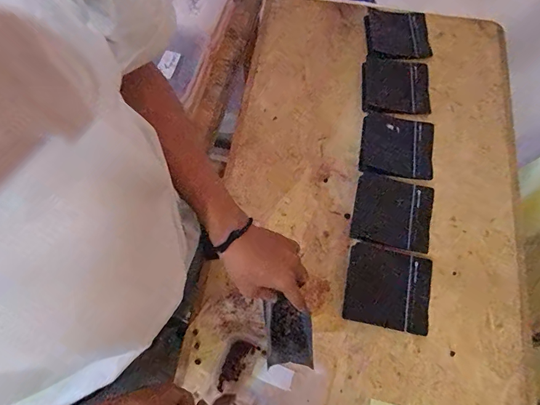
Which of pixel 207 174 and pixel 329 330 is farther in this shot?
pixel 329 330

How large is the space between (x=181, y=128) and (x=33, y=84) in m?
0.233

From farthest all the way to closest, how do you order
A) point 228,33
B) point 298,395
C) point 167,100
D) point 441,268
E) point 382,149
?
point 228,33 → point 382,149 → point 441,268 → point 298,395 → point 167,100

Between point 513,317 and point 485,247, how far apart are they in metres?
0.129

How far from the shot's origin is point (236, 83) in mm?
830

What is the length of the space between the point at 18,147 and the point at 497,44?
1.018 meters

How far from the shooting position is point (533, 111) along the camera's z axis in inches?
52.33

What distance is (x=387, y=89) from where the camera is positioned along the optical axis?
2.710ft

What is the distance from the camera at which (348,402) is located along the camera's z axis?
23.67 inches

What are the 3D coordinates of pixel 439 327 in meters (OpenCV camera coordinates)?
(0.295, 0.218, 0.643)

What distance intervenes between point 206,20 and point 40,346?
75.8 cm

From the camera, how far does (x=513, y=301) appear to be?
65.9 centimetres

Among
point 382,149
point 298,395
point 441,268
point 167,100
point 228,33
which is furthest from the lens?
point 228,33

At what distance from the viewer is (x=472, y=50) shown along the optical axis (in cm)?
85.0

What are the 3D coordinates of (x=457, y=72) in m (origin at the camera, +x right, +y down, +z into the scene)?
(0.421, -0.291, 0.826)

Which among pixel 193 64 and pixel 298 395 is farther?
pixel 193 64

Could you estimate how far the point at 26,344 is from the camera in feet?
0.800

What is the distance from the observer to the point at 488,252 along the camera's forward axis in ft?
2.285

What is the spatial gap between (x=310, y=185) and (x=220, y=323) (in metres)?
0.310

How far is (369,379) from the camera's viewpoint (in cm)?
61.2

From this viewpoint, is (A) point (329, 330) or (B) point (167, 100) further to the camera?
(A) point (329, 330)

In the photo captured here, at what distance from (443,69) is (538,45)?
61.7cm

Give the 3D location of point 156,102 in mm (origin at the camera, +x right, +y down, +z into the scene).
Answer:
(-129, -114, 413)
